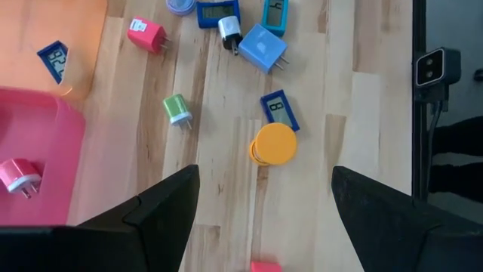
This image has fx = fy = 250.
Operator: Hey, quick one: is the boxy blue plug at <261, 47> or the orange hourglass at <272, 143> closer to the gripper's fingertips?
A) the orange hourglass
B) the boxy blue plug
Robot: A
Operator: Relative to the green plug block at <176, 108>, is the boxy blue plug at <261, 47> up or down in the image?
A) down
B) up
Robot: B
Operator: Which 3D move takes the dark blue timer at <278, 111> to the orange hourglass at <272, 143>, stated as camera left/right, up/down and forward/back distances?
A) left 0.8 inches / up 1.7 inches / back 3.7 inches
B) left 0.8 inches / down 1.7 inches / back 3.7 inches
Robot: B
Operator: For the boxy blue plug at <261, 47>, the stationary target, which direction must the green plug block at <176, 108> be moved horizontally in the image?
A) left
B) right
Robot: B
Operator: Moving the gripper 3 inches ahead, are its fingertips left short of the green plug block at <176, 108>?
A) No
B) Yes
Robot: B
